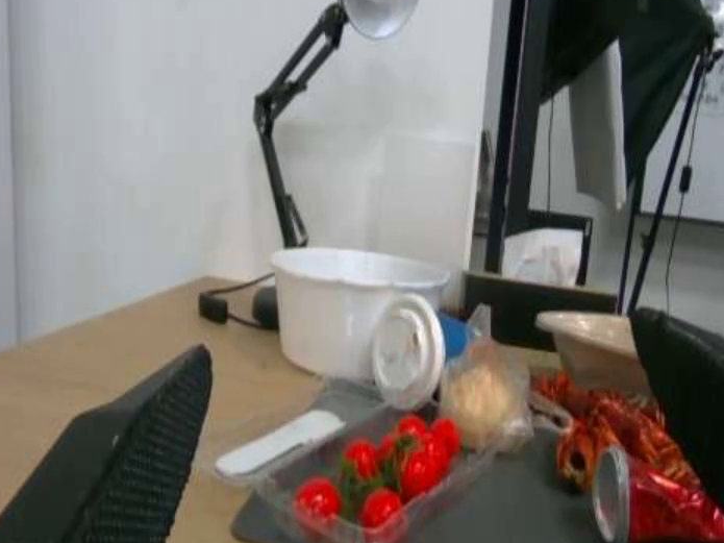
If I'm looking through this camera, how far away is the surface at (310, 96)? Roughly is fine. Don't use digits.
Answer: Eighty-eight centimetres.
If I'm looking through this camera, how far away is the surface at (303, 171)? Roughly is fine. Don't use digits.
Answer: Ninety centimetres.
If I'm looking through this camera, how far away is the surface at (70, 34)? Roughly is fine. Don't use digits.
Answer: Ninety-five centimetres.
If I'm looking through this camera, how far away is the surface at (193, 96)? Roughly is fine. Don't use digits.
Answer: Ninety-two centimetres.
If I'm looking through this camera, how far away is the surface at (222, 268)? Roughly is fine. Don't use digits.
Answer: Ninety-five centimetres.
